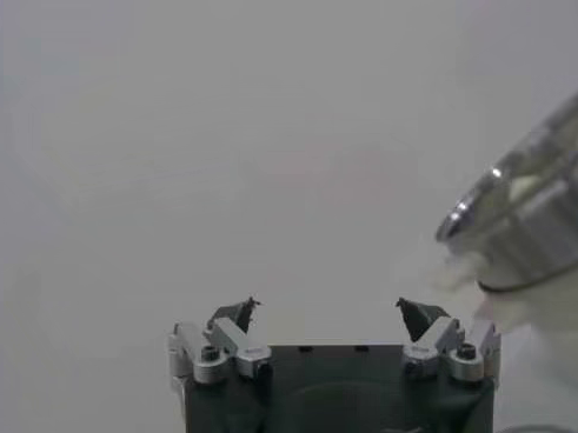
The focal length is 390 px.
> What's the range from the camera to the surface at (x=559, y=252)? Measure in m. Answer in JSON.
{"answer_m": 0.279}
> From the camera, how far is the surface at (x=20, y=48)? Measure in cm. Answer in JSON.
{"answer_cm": 63.1}
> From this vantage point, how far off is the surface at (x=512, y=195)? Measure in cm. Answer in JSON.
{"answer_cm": 44.9}
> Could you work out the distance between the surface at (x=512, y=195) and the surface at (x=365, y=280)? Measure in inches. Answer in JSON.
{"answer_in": 9.0}
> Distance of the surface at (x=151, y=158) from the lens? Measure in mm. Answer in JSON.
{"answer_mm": 600}
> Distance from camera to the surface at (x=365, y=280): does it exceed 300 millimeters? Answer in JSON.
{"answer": true}
